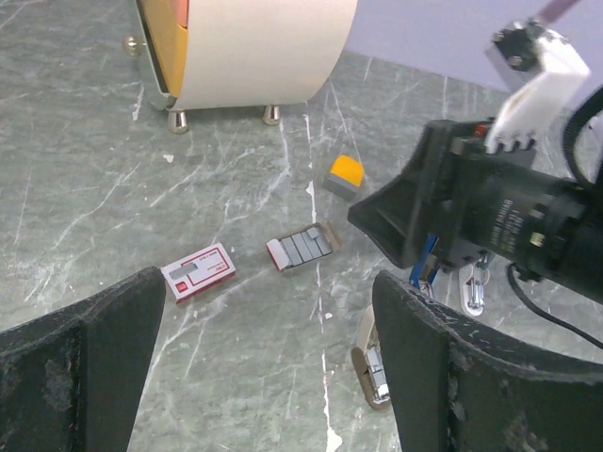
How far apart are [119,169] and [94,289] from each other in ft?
0.463

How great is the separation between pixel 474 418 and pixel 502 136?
218mm

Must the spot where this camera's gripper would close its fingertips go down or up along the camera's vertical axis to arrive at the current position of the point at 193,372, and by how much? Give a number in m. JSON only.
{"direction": "down", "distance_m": 0.120}

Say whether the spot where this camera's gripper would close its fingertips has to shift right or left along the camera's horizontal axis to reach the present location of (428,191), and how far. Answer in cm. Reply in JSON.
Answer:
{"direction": "right", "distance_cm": 9.2}

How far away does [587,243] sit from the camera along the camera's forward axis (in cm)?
21.2

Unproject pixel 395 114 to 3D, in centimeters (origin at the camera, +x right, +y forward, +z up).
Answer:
(14.7, 64.7, 17.6)

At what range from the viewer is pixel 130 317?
0.113 metres

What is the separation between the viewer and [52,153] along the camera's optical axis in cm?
42.8

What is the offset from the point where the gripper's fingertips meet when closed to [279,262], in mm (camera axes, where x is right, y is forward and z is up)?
(-12, 297, -21)

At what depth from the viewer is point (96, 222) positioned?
0.412 meters

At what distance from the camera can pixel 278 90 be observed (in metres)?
0.451

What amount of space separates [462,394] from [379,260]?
439mm

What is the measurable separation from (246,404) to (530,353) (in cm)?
35.2

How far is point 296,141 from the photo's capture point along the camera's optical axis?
0.552 metres

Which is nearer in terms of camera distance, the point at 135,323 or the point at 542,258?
the point at 135,323

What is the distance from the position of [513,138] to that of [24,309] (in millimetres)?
416

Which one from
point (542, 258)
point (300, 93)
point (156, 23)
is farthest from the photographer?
point (300, 93)

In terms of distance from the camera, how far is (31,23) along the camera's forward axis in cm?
49.3

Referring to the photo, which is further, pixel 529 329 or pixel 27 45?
pixel 529 329

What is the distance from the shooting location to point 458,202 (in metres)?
0.255

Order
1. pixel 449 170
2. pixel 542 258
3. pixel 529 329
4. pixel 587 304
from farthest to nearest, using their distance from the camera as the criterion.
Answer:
pixel 587 304
pixel 529 329
pixel 449 170
pixel 542 258

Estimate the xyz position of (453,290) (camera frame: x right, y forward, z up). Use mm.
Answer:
(194, 527, -82)

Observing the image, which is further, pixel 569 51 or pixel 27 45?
pixel 27 45

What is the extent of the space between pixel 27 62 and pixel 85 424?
20.82 inches

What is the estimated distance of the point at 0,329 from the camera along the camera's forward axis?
341mm

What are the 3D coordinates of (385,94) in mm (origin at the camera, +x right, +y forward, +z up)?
(135, 660, 211)

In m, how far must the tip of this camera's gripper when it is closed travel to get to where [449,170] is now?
0.155
